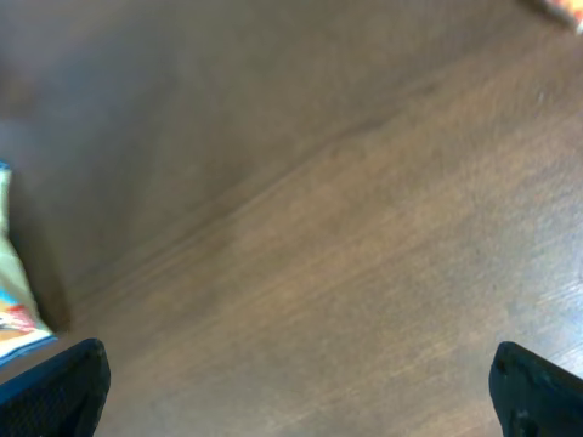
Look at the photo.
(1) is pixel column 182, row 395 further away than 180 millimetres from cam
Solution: Yes.
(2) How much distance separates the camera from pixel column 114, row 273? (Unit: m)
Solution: It's 0.406 metres away.
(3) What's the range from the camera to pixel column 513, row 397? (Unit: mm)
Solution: That's 84 millimetres.
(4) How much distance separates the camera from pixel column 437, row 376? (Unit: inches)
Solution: It's 12.0 inches away.
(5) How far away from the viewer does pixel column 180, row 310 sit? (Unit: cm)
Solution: Estimated at 37.9 centimetres.
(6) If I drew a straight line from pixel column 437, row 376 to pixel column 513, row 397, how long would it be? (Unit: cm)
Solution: Close to 24.5 centimetres.
